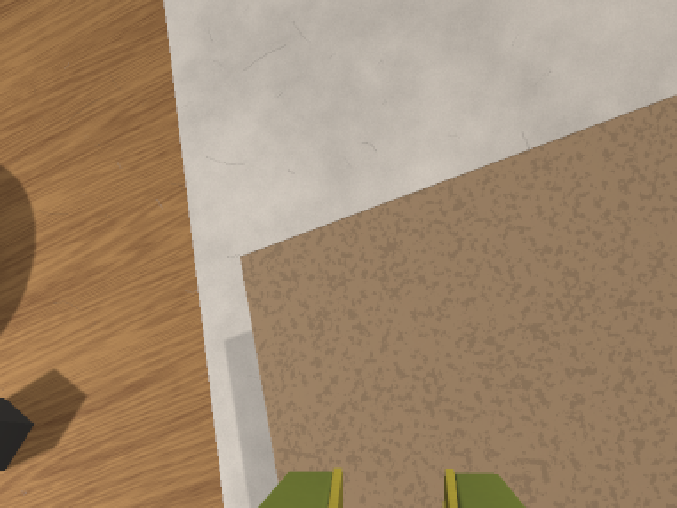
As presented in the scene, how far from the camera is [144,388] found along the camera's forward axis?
39.9cm

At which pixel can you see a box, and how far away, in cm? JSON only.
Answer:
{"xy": [624, 404], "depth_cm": 22.9}

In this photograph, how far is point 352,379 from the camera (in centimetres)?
26.7

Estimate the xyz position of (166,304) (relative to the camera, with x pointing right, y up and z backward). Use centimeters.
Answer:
(-8.8, -2.6, -40.8)

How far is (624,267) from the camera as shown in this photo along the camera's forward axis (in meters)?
0.241

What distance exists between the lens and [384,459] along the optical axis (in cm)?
25.5

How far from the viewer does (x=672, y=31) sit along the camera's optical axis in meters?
0.338

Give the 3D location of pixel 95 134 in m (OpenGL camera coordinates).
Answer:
(-0.139, 0.069, -0.461)

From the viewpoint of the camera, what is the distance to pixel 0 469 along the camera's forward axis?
41.6 centimetres

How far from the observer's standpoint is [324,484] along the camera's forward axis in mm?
109

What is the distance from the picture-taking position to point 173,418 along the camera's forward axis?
1.270ft

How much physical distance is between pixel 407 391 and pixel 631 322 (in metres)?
0.076
